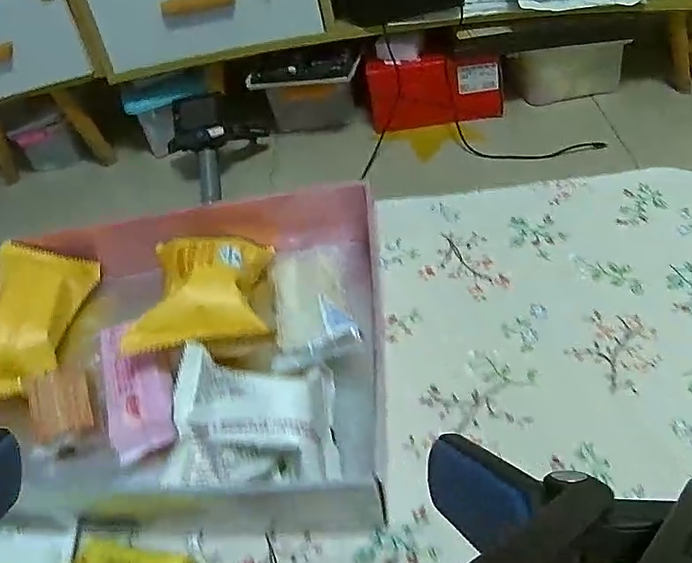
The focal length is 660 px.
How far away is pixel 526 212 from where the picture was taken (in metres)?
0.419

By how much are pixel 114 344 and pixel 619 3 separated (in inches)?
36.71

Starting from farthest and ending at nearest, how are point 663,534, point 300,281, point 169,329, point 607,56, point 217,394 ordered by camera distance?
1. point 607,56
2. point 300,281
3. point 169,329
4. point 217,394
5. point 663,534

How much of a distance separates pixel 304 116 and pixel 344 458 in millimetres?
911

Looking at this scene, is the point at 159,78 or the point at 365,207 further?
the point at 159,78

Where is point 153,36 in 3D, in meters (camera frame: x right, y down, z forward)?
(-0.300, -0.398, 0.979)

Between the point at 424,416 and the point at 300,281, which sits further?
the point at 300,281

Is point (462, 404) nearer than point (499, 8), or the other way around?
point (462, 404)

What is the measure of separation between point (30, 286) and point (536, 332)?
0.972 feet

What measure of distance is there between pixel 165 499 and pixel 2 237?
0.996 metres

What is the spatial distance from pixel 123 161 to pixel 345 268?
0.917 metres

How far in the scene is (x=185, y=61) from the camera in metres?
1.014

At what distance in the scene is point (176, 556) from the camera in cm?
25.6

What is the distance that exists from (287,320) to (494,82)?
861 millimetres

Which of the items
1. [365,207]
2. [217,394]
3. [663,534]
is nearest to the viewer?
[663,534]

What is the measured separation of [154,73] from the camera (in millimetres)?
1025

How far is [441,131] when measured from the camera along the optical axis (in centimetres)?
109.3

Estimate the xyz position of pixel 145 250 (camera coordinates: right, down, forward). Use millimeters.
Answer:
(-130, -20, 415)

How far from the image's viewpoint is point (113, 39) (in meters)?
0.978

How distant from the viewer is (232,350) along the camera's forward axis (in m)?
0.312

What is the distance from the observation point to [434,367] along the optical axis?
1.116 ft

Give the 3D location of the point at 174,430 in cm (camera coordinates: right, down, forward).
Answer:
(-7.9, 7.1, 29.8)

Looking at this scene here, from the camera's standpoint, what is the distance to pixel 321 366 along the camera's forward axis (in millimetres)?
308
